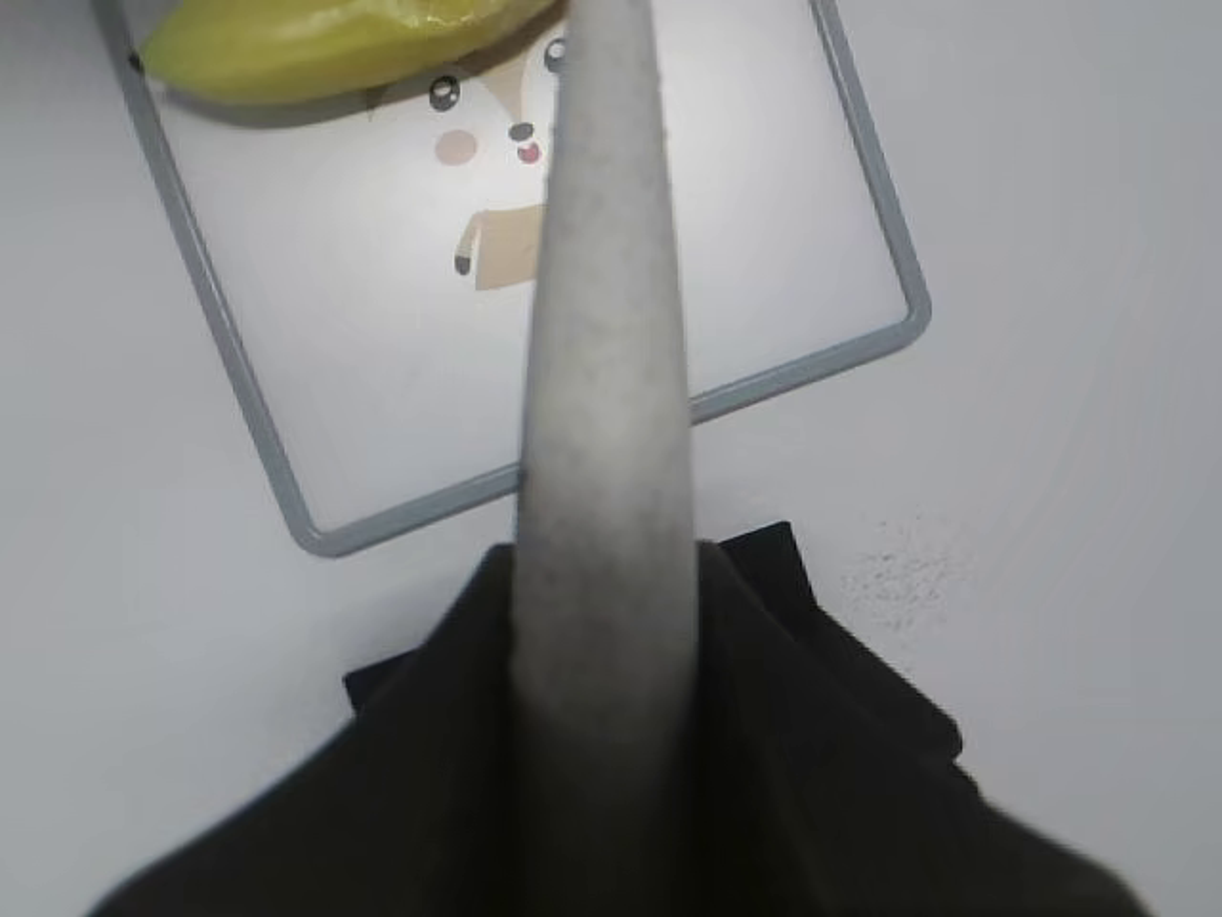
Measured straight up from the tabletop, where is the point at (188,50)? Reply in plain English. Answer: Its height is 36 mm.
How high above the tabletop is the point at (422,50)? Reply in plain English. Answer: Its height is 31 mm.
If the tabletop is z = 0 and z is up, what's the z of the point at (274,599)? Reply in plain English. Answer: Its height is 0 mm.
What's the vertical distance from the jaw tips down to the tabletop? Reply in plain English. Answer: The drop is 188 mm.
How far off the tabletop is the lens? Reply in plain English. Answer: It's 308 mm up.
